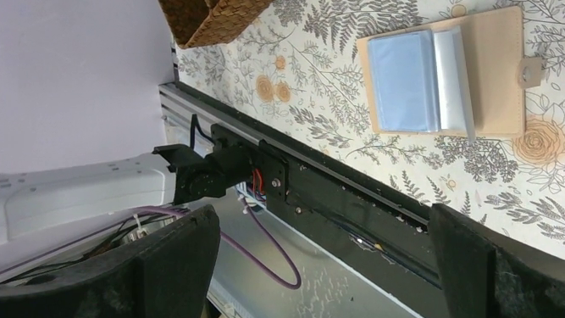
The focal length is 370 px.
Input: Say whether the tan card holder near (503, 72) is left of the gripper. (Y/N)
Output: N
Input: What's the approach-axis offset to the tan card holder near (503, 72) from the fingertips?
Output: Roughly 16.6cm
